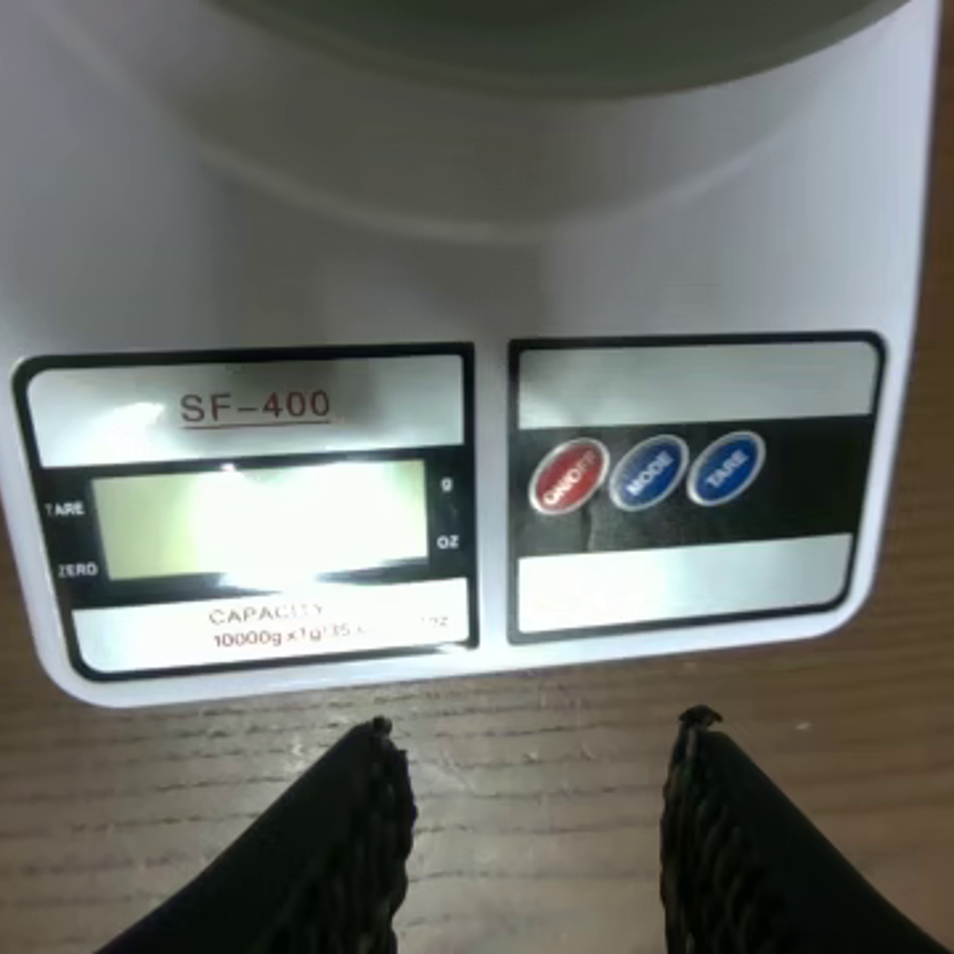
From the camera's view, is the claim 'the red button at pixel (571, 475) is not left of the blue TARE button at pixel (730, 462)' mistaken? Answer: Yes
If you number the objects in this photo along a horizontal line so that the red button at pixel (571, 475) gets a smaller number than the blue TARE button at pixel (730, 462), do you start counting from the left or right? Answer: Left
